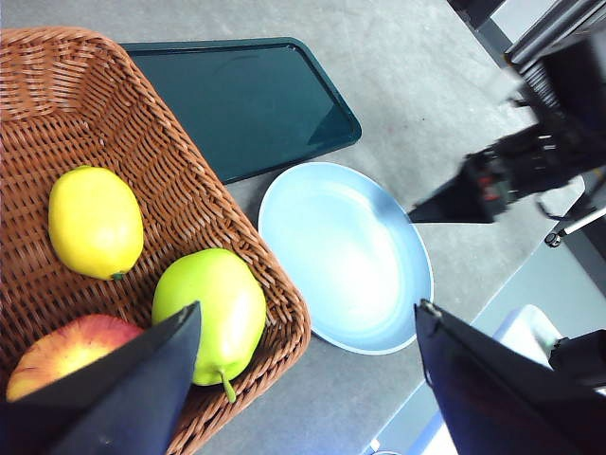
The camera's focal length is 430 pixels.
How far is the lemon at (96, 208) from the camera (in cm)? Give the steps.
Actual size ≈ 7.1 cm
Opposite edges: (96, 167), (96, 278)
Size in the image = 278 - 167 = 111 px
Distance = focal length · actual size / size in the image = 430 · 7.1 / 111 = 27.5 cm
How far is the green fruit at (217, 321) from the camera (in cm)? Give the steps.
Actual size ≈ 7.1 cm
Opposite edges: (155, 295), (260, 339)
Size in the image = √((260 - 155)² + (339 - 295)²) = 114 px
Distance = focal length · actual size / size in the image = 430 · 7.1 / 114 = 26.8 cm
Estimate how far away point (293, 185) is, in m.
0.436
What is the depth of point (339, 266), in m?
0.425
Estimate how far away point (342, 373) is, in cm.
8.7
